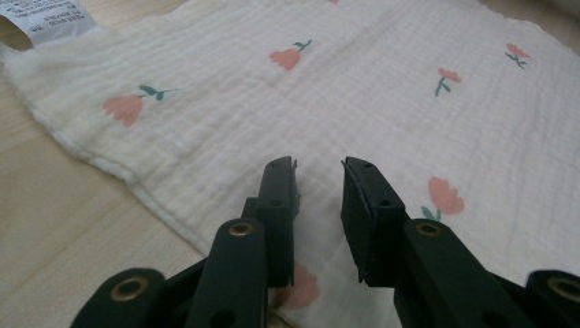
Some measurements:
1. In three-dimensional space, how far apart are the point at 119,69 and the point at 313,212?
The segment joining the point at 119,69 and the point at 313,212 has a length of 10.9 cm.
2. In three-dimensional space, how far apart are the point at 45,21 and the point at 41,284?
The segment joining the point at 45,21 and the point at 41,284 has a length of 12.6 cm.
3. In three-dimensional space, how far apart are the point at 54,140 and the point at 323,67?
The segment joining the point at 54,140 and the point at 323,67 has a length of 12.7 cm.
